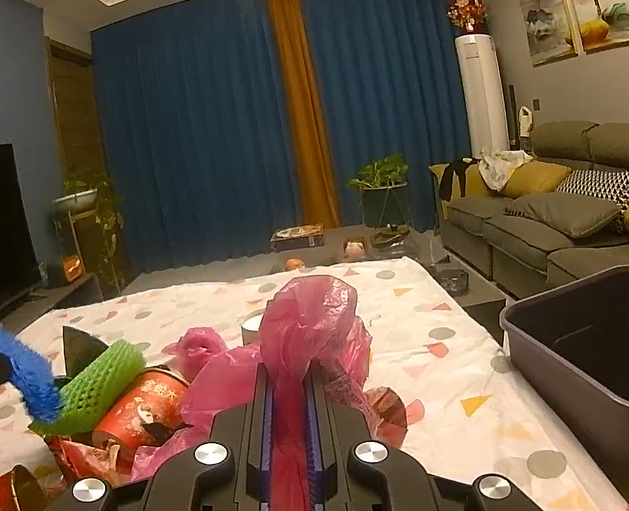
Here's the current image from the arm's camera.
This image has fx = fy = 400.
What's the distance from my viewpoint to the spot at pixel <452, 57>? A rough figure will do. 313 centimetres
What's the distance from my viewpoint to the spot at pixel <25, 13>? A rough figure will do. 186 centimetres
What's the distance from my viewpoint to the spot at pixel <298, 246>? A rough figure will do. 193 centimetres
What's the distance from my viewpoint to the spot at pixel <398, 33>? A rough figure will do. 307 centimetres
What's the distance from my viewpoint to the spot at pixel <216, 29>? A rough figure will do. 299 centimetres
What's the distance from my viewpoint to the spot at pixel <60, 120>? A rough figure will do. 248 centimetres
